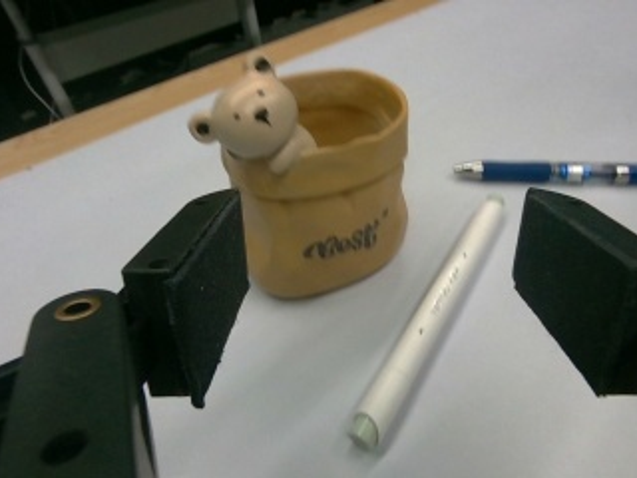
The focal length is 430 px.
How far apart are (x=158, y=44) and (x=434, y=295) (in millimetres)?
1684

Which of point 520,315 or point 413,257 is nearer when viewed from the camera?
point 520,315

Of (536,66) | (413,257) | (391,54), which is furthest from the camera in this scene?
(391,54)

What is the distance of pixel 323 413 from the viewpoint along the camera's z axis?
0.164 meters

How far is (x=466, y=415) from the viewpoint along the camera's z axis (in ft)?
0.514

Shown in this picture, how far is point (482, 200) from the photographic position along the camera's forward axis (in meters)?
0.240

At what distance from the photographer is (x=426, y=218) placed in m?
0.234

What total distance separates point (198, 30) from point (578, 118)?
1.644 metres

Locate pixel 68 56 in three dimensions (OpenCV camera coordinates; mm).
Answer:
(-788, -578, 1424)

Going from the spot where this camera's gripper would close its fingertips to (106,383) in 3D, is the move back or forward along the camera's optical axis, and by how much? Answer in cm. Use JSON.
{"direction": "back", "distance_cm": 5.5}

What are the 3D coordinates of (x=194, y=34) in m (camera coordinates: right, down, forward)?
(-0.459, -0.760, 1.641)

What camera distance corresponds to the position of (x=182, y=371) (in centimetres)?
7.6

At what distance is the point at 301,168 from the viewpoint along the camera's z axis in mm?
153

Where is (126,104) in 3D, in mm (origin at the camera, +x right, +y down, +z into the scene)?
(-173, -122, 405)

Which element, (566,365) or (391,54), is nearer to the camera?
(566,365)

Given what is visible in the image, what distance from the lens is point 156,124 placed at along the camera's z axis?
0.337 m

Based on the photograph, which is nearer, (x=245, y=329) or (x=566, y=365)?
(x=566, y=365)

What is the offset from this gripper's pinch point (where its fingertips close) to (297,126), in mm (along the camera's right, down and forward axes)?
(-25, -41, 41)

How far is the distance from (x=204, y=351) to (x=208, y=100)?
312 millimetres

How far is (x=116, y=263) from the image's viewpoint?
0.235 m

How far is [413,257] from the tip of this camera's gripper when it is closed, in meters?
0.109

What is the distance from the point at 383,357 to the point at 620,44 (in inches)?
14.88

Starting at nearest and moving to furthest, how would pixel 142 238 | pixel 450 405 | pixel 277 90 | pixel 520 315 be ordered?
pixel 277 90 < pixel 450 405 < pixel 520 315 < pixel 142 238

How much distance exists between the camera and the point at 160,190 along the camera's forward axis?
0.910 ft

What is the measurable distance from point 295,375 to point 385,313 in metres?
0.048

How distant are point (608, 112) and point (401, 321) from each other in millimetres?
233

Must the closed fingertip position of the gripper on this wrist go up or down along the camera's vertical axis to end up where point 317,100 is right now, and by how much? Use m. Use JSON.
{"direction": "up", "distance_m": 0.067}
